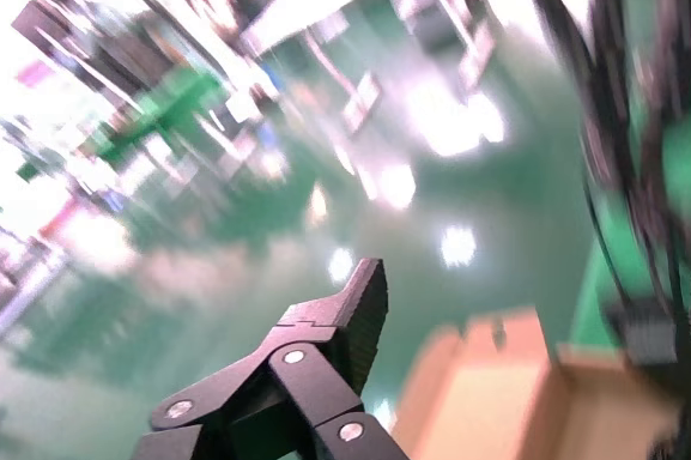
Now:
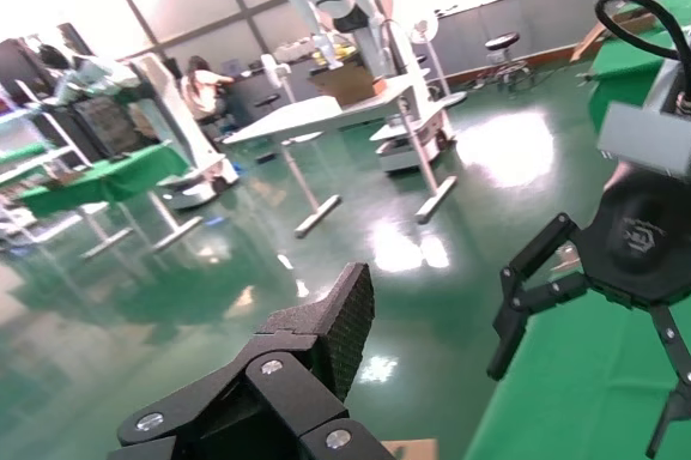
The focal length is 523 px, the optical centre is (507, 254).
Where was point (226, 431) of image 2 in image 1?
on the gripper
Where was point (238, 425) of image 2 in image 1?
on the gripper
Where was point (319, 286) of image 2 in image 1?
[384, 182]
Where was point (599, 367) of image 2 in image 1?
out of view
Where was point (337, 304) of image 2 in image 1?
on the gripper
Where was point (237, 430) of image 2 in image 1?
on the gripper
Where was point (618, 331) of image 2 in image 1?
out of view
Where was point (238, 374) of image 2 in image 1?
on the gripper
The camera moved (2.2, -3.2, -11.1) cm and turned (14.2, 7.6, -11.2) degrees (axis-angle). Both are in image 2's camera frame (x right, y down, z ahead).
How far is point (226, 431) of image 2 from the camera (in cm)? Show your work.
In image 1: it moves with the camera, so can't triangulate
Depth ≈ 9.6 cm
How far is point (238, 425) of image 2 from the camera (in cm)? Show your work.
In image 1: it moves with the camera, so can't triangulate
Depth ≈ 9.8 cm
